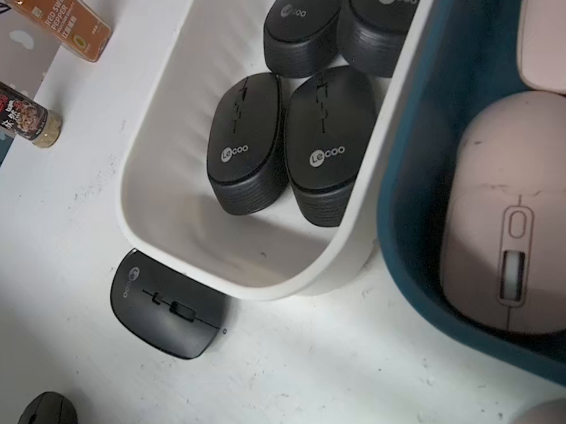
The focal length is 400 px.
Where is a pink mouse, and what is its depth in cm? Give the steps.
Location: (521, 252)
Edges: (514, 331), (536, 91)
Size in pixels = sqrt((536 - 514)^2 + (331 - 91)^2) = 241 px
True size ≈ 10.1 cm
Depth = focal length * true size / size in pixels = 400 * 10.1 / 241 = 16.8 cm
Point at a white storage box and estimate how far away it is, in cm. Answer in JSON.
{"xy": [262, 257], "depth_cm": 25.7}
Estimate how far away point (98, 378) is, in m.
0.30
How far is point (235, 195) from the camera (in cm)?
24.9
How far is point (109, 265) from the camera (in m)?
0.33
